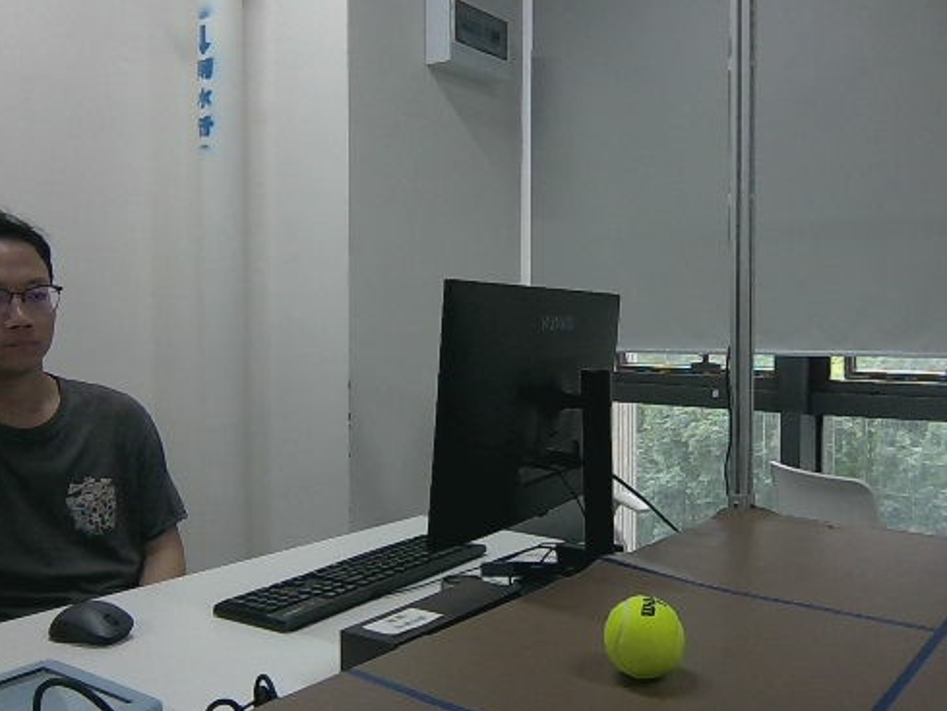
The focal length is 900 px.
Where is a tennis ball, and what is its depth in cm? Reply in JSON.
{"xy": [643, 634], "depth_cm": 74.0}
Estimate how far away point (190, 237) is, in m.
2.494
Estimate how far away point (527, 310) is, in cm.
118.5
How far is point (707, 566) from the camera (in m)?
1.087
